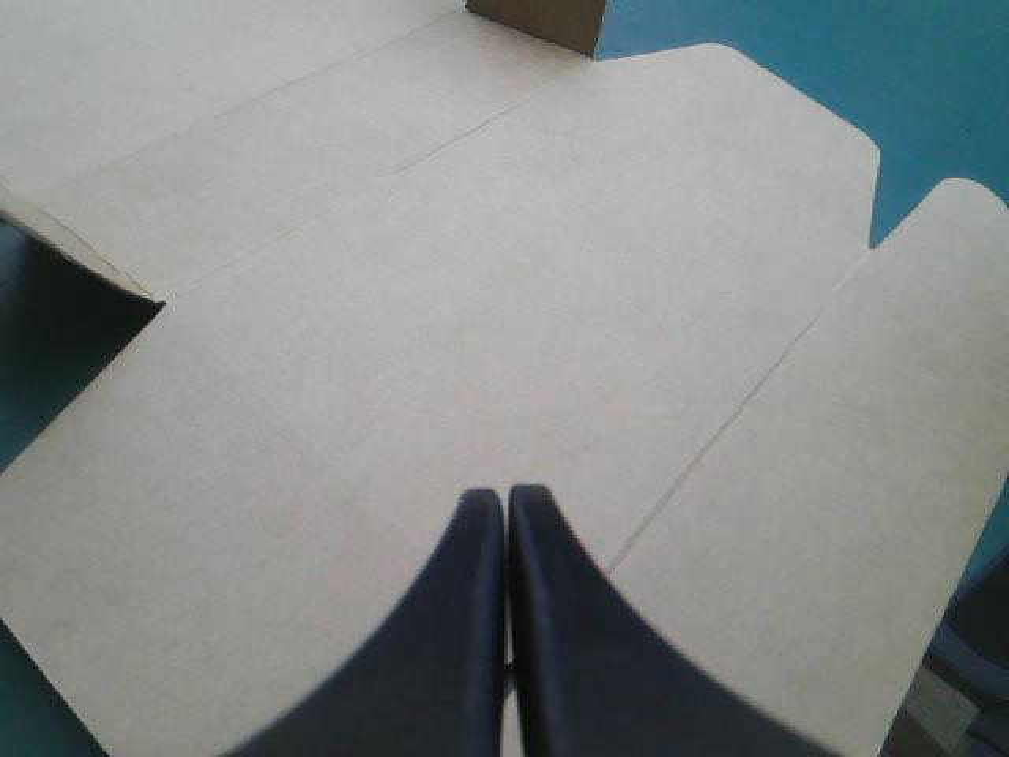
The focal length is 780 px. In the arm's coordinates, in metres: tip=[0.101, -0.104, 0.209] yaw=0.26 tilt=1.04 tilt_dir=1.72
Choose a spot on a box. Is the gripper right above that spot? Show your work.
Box: at (475, 284)
Spot straight below the gripper: (426, 745)
Offset right in the image ~ 0.015 m
Offset up in the image ~ 0.180 m
Image right, in the arm's axes = (cos(yaw), sin(yaw)) = (cos(0.26), sin(0.26)) = (0.966, 0.257)
Image up, in the arm's axes = (-sin(yaw), cos(yaw)) = (-0.257, 0.966)
Move = offset right * image right + offset up * image up = 0.015 * (0.966, 0.257) + 0.180 * (-0.257, 0.966) = (-0.032, 0.178) m
Target = tip + move = (0.101, -0.104) + (-0.032, 0.178) = (0.069, 0.074) m
Distance to move = sqrt((-0.032)**2 + 0.178**2) = 0.181 m
Lined up (within 0.02 m)? 0.181 >= 0.02, so no
